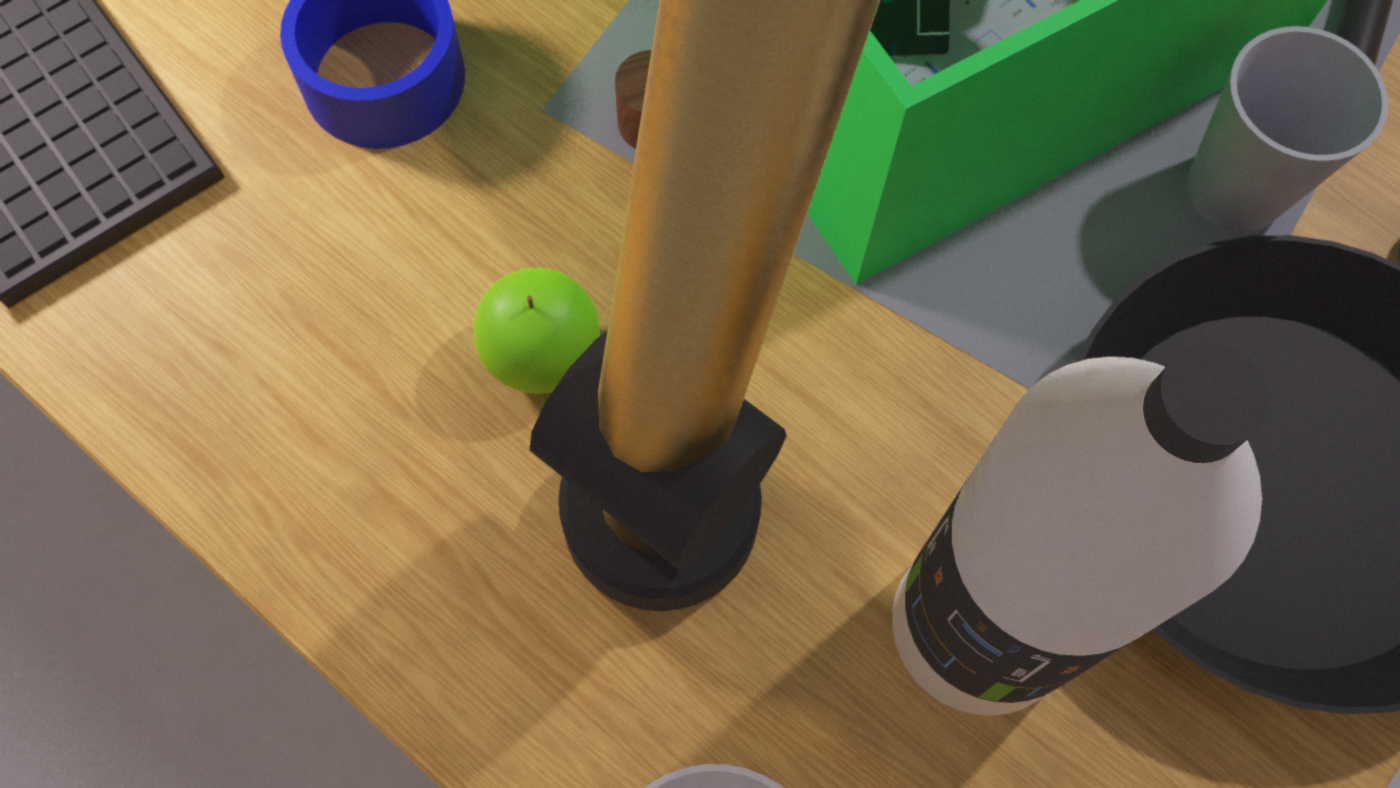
The bottle at x=1085, y=526: more than 100cm from the lens or not?
No.
How far off is the point at x=1207, y=329 from whoever took this picture, in centimetres?
I'd say 73.0cm.
Is the gap between the camera and the cup at x=1295, y=110 smaller than 50cm?
No.
Do you think the point at x=707, y=288 or the point at x=785, y=670 is closer to the camera?
It's the point at x=707, y=288.
